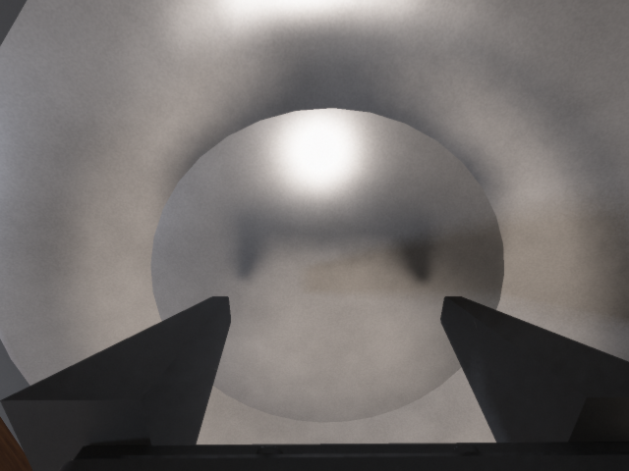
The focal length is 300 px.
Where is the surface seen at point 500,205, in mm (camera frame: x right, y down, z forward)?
(71, -11, 114)

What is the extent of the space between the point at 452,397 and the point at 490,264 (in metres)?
0.071

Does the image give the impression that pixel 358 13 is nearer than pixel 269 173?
Yes

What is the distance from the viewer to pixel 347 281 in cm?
12.7

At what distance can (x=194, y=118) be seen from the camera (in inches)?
4.03

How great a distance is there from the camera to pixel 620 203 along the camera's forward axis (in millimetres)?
103

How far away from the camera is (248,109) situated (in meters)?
0.103

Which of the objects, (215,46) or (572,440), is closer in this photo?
(572,440)

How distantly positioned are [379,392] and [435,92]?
13.5 cm

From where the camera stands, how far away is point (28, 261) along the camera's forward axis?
0.366ft

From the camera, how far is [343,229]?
119 mm

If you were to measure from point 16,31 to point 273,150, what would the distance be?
3.04 inches

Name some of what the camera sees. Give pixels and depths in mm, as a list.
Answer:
- plate (314, 194): 114 mm

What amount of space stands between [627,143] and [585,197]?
0.019 m

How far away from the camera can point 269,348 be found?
5.48 inches

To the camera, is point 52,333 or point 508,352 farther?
point 52,333

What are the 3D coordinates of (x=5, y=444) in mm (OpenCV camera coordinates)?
(-799, 540, 770)

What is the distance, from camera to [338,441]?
155 mm
